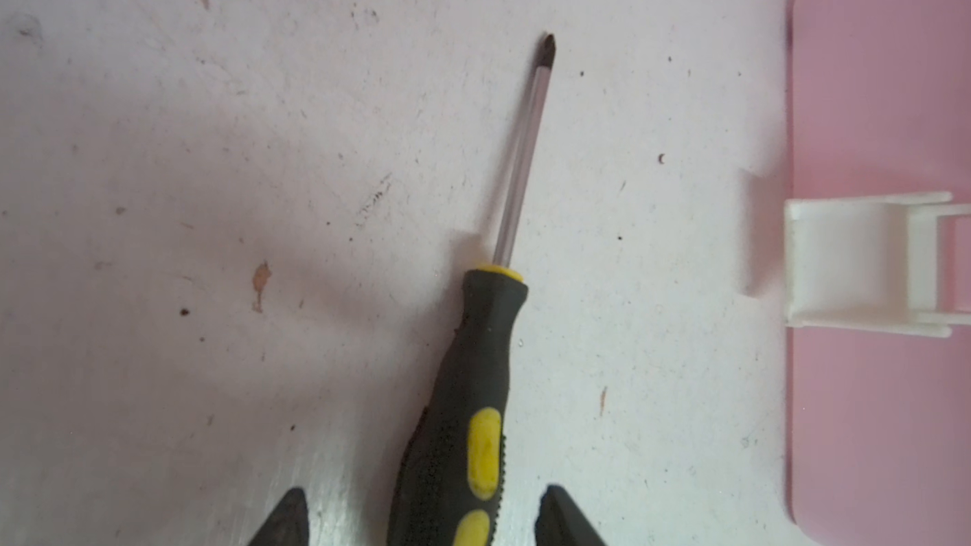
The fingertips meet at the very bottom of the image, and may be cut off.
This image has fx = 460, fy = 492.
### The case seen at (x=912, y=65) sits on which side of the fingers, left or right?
Right.

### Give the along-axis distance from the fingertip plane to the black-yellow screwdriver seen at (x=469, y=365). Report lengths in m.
0.033 m.

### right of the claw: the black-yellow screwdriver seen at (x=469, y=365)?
Yes.

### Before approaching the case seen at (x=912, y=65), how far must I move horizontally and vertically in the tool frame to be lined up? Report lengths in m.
Right 0.192 m and up 0.070 m.

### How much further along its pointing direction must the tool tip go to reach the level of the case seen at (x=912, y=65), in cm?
12.5 cm.

